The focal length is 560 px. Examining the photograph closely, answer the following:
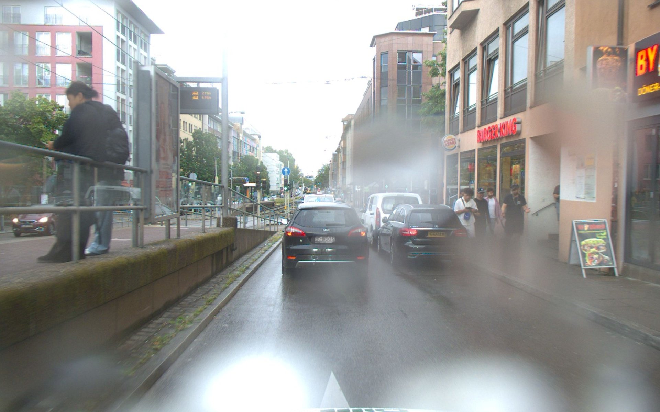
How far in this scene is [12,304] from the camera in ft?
10.9

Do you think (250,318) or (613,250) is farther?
(613,250)

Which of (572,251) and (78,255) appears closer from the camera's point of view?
(78,255)

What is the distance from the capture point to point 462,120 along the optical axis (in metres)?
22.4

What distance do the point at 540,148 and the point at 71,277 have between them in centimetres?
1325

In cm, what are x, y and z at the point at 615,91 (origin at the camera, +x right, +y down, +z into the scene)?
(502, -191, 996)

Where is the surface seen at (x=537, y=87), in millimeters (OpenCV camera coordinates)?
(5377, -2929, 14807)

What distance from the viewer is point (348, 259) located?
1059cm

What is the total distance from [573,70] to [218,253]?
866cm

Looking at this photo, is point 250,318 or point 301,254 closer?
point 250,318

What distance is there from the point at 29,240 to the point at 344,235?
5303 millimetres

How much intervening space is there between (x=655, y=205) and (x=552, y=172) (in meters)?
5.58

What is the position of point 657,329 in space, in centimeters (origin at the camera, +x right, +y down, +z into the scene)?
(364, 137, 627)

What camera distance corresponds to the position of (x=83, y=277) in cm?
436

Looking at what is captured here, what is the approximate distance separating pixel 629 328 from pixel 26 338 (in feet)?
20.6

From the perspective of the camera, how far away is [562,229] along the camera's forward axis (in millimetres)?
12874

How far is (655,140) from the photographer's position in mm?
9399

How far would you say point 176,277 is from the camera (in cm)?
758

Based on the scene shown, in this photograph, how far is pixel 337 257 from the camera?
10.5 m

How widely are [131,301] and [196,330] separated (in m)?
0.92

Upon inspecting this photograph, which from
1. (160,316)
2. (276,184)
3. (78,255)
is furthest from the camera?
(276,184)

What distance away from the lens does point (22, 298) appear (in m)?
3.49

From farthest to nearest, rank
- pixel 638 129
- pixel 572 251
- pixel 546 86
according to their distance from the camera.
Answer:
pixel 546 86, pixel 572 251, pixel 638 129
